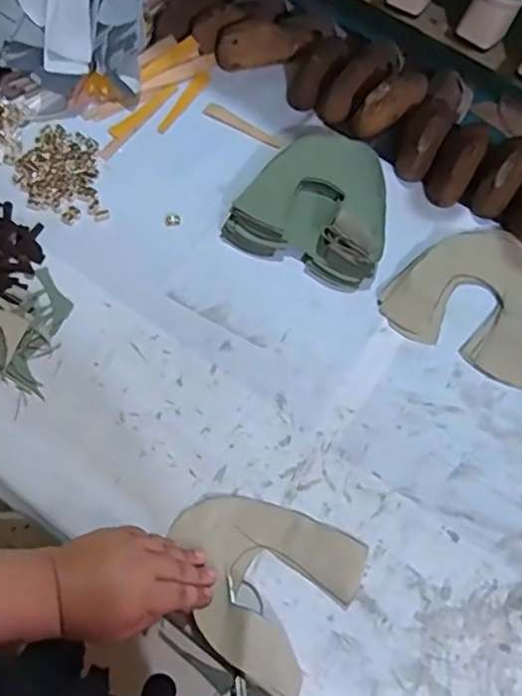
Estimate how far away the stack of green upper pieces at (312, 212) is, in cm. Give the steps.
Edges: (233, 201), (380, 260)
Actual size ≈ 18.1 cm
Apparent size = sqrt((380 - 233)^2 + (260 - 201)^2) = 158 px
Focal length ≈ 620 px
Distance from the camera = focal length * actual size / apparent size = 620 * 18.1 / 158 = 71.0 cm
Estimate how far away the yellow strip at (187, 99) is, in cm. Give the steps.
Edges: (207, 72), (159, 132)
Actual size ≈ 9.9 cm
Apparent size = sqrt((207 - 159)^2 + (132 - 72)^2) = 77 px
Distance from the camera = focal length * actual size / apparent size = 620 * 9.9 / 77 = 79.7 cm
